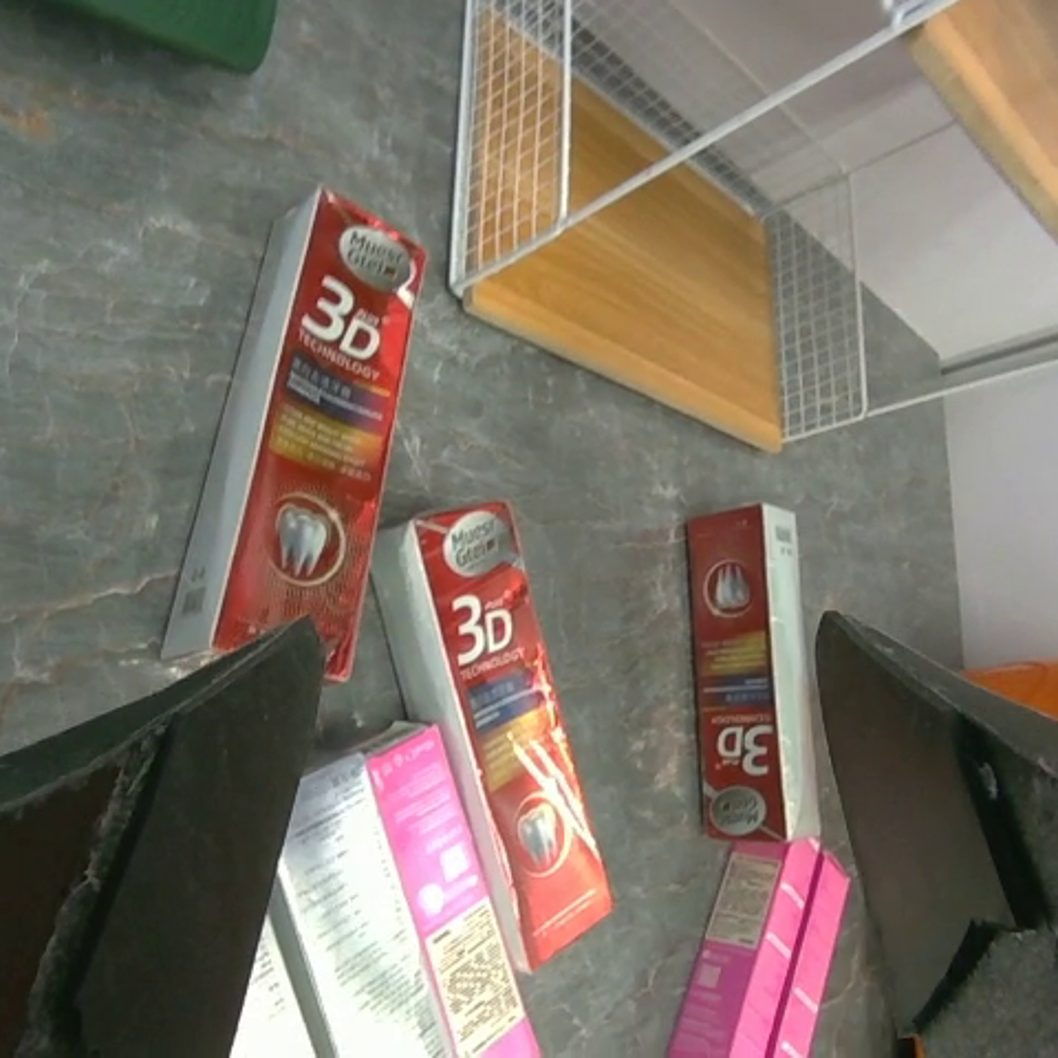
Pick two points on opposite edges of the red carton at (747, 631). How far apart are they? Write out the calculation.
Physical size ≈ 19.0 cm
Edges: (739, 511), (763, 838)
Apparent size = √((763 − 739)² + (838 − 511)²) = 328 px
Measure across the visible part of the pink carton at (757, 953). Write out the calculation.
Physical size ≈ 4.9 cm
Edges: (706, 938), (791, 963)
Apparent size = √((791 − 706)² + (963 − 938)²) = 89 px
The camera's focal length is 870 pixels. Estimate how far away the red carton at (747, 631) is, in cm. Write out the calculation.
Distance from the camera = focal length × physical size ÷ apparent size = 870 × 19.0 ÷ 328 = 50.4 cm
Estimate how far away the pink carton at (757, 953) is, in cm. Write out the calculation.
Distance from the camera = focal length × physical size ÷ apparent size = 870 × 4.9 ÷ 89 = 47.9 cm
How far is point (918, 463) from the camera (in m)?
0.856
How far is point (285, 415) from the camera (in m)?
0.322
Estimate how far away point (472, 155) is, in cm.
45.9
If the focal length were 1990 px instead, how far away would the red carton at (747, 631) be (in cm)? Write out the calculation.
Distance from the camera = focal length × physical size ÷ apparent size = 1990 × 19.0 ÷ 328 = 115.3 cm
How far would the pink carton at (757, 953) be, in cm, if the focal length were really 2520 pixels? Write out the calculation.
Distance from the camera = focal length × physical size ÷ apparent size = 2520 × 4.9 ÷ 89 = 138.7 cm
